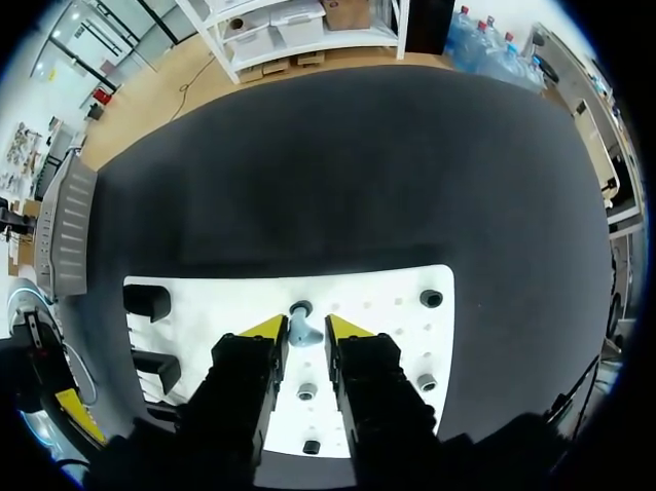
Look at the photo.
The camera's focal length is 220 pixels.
### Camera distance of the spot at (283,275)?
A) 24.6 cm B) 14.3 cm
B)

### Tell me the distance from the camera to the spot at (266,252).
A) 10.0 cm B) 14.7 cm
B)

### distance from camera to the spot at (427,201)?
A) 13.8 cm B) 24.1 cm
A)

